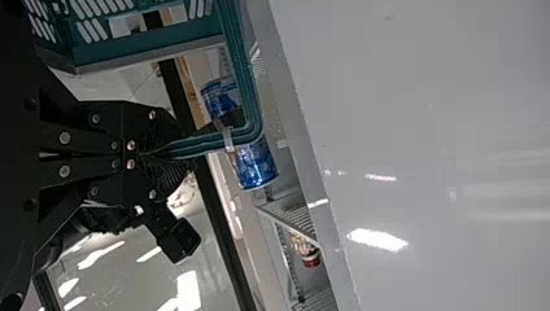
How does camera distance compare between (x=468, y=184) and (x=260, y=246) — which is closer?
(x=468, y=184)

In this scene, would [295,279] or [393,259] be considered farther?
[295,279]

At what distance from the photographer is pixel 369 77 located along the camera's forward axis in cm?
21.7

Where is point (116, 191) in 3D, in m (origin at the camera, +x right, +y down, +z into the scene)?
(-0.077, 0.018, 0.136)

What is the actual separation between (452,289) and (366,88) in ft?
0.621

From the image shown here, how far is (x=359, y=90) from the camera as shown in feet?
0.705

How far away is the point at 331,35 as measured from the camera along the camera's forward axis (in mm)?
209

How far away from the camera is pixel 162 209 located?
1.314ft

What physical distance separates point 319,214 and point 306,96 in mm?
93

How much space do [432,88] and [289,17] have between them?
131 millimetres

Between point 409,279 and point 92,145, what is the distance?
9.54 inches

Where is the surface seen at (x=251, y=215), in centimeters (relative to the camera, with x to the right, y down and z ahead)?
(-5.9, 15.0, 68.7)

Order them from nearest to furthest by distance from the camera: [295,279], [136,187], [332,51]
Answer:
1. [136,187]
2. [332,51]
3. [295,279]

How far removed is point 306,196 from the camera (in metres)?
0.232

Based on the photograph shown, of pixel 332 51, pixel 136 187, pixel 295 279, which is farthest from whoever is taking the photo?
pixel 295 279

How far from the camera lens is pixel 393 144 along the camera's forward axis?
0.732 feet

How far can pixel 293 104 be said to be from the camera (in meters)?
0.210

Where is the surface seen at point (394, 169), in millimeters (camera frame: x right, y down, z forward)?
(96, 12, 224)

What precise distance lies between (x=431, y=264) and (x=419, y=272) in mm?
13

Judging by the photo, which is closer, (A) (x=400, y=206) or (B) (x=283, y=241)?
(A) (x=400, y=206)

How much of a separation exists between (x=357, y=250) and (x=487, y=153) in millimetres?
150

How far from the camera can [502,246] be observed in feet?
0.837

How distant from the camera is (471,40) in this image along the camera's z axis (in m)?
0.241
